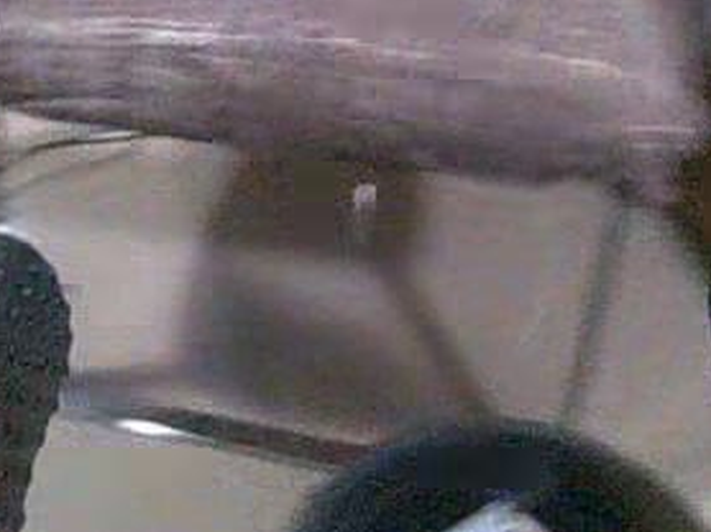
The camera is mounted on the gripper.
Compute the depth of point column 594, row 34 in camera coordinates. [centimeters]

about 57.0 cm

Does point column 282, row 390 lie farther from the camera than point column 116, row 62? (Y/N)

Y

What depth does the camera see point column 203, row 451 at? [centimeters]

about 87.0 cm

